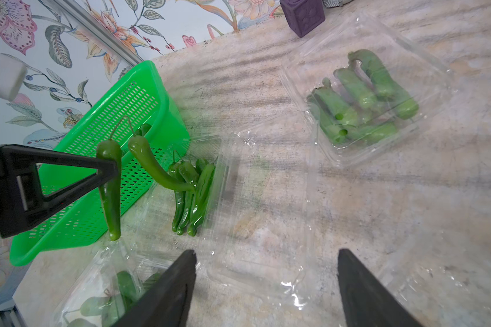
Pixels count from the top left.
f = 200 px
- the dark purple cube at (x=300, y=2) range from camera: 34 centimeters
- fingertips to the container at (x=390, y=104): 21 centimeters
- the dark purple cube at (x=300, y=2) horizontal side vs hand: Right
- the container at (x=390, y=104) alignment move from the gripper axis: Right 14 centimeters / up 3 centimeters
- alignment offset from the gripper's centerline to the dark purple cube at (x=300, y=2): Right 6 centimeters / up 15 centimeters
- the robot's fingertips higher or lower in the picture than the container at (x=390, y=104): Lower
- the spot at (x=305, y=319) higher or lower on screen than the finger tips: Lower
